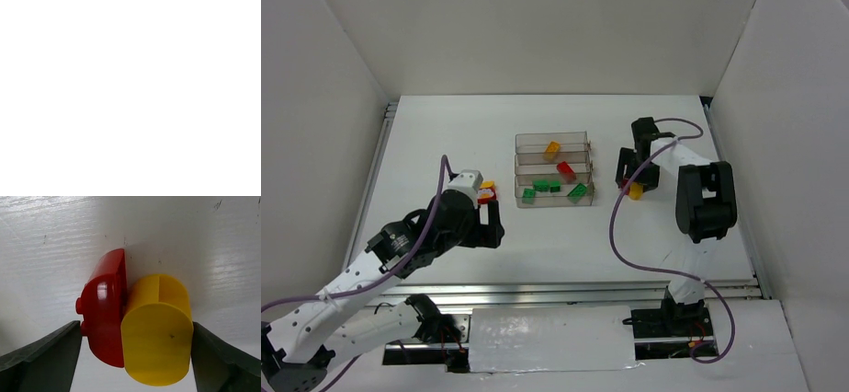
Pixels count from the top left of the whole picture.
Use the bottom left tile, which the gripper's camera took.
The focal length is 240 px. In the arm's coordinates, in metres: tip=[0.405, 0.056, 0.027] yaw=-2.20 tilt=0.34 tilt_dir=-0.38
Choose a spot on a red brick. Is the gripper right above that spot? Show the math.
Red brick: at (103, 309)
Going straight down, the gripper lands at: (134, 327)
Error right in the image: about -0.013 m
Error up in the image: about 0.025 m
Image right, in the arm's axes = (cos(yaw), sin(yaw)) = (cos(-2.20), sin(-2.20)) = (-0.589, -0.808)
Image up, in the arm's axes = (-sin(yaw), cos(yaw)) = (0.808, -0.589)
Move = error right * image right + error up * image up = -0.013 * (-0.589, -0.808) + 0.025 * (0.808, -0.589) = (0.028, -0.004) m
New position = tip + move = (0.405, 0.056) + (0.028, -0.004) = (0.433, 0.052) m
Distance to move = sqrt(0.028^2 + (-0.004)^2) = 0.028 m
Lined up (within 0.02 m)? 0.028 >= 0.02, so no
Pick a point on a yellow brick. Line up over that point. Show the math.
Yellow brick: at (157, 328)
Going straight down, the gripper lands at: (134, 327)
Error right in the image: about 0.015 m
Error up in the image: about 0.016 m
Image right, in the arm's axes = (cos(yaw), sin(yaw)) = (cos(-2.20), sin(-2.20)) = (-0.589, -0.808)
Image up, in the arm's axes = (-sin(yaw), cos(yaw)) = (0.808, -0.589)
Move = error right * image right + error up * image up = 0.015 * (-0.589, -0.808) + 0.016 * (0.808, -0.589) = (0.004, -0.022) m
New position = tip + move = (0.405, 0.056) + (0.004, -0.022) = (0.409, 0.034) m
Distance to move = sqrt(0.004^2 + (-0.022)^2) = 0.022 m
Lined up before the move (within 0.02 m)? 0.022 >= 0.02, so no
